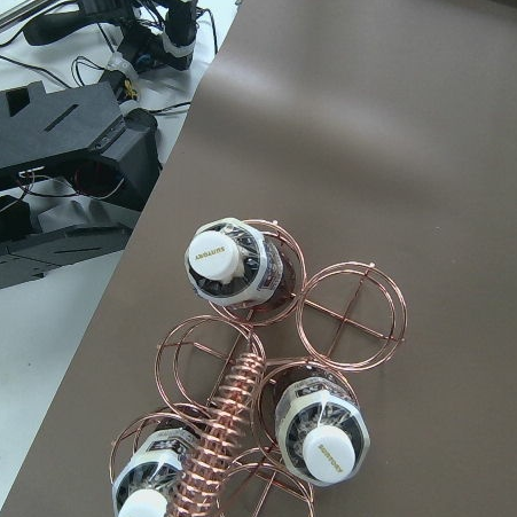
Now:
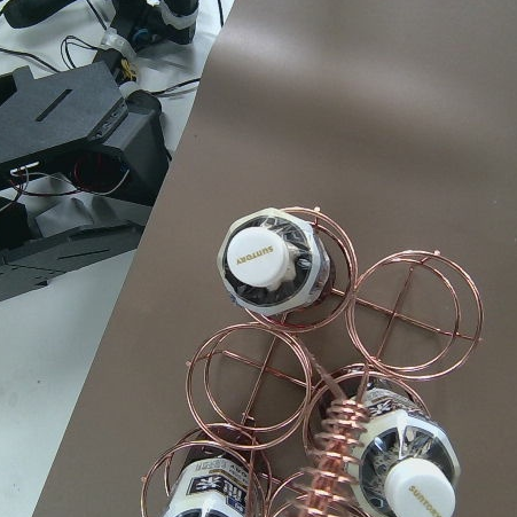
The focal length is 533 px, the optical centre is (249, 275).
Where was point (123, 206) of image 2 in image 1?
[116, 211]
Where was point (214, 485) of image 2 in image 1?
[171, 446]
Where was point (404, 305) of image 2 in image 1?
[353, 312]
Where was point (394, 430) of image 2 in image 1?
[317, 404]
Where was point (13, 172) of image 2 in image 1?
[21, 174]
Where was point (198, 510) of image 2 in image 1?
[154, 463]
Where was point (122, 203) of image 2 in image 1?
[115, 207]
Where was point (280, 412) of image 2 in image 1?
hidden
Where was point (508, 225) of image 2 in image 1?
[449, 248]
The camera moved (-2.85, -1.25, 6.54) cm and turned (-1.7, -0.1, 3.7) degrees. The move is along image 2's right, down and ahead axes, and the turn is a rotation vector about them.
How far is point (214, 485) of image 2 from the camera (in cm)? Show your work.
In image 1: (171, 446)
Lens distortion: small
Corrected for the turn = (171, 446) rotated by (1.7, 0.1, -3.7) degrees = (183, 433)
Parallax in y = 433 − 485 = -52 px
Pixels from centre = 433 − 275 = 158 px
Depth = (focal length × move down − pixels from centre × move ahead) / parallax = (533 × (-1.25) − 158 × 6.54) / (-52) = (-666.25 − 1033.32) / (-52) = -1699.57 / (-52) = 32.7 cm
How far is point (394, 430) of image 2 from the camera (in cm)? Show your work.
In image 1: (317, 404)
Lens distortion: small
Corrected for the turn = (317, 404) rotated by (1.7, 0.1, -3.7) degrees = (325, 383)
Parallax in x = 325 − 394 = -69 px
Pixels from centre = 325 − 249 = 76 px
Depth = (focal length × move right − pixels from centre × move ahead) / parallax = (533 × (-2.85) − 76 × 6.54) / (-69) = (-1519.05 − 497.04) / (-69) = -2016.09 / (-69) = 29.2 cm
